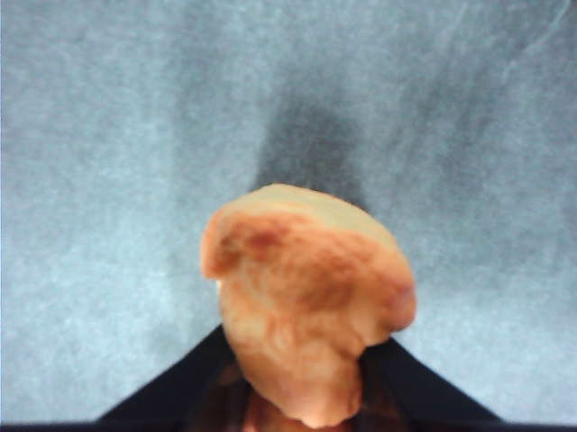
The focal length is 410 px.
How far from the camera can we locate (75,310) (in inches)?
5.86

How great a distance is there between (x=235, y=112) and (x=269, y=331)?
0.066 metres

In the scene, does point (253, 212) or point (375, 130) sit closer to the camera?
point (253, 212)

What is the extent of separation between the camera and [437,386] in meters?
0.075

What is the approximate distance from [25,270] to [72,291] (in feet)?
0.060

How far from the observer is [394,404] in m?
0.070

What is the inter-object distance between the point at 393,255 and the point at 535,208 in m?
0.056

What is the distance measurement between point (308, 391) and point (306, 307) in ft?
0.053

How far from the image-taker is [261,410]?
0.088 meters

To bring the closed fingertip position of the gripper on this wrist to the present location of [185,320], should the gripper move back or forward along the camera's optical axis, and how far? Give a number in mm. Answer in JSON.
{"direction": "forward", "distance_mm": 21}

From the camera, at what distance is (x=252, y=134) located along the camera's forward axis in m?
0.119

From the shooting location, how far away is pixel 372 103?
112mm

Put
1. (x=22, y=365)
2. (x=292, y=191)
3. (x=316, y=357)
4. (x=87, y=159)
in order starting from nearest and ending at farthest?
1. (x=316, y=357)
2. (x=292, y=191)
3. (x=87, y=159)
4. (x=22, y=365)

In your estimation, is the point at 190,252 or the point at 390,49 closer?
the point at 390,49

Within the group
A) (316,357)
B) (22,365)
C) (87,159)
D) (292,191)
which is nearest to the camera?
(316,357)

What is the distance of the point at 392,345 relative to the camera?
0.296 feet

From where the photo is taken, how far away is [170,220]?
132 mm

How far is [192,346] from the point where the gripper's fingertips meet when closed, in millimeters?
49

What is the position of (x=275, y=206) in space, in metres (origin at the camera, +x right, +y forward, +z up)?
(-0.005, 0.090, 0.002)

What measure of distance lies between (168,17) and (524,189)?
4.31 inches

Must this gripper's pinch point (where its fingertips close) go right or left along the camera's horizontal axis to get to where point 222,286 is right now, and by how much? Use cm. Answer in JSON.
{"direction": "left", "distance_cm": 1.7}

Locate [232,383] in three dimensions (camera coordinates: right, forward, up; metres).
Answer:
(-0.014, 0.089, -0.037)

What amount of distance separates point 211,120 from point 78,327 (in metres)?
0.094

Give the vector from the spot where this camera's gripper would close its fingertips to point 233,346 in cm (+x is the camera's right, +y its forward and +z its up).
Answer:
(-1.5, -3.5, 0.1)

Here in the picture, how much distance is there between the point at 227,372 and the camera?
85mm

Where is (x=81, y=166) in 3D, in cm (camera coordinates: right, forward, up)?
(-6.8, 13.0, 1.5)

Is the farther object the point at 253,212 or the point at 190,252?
the point at 190,252
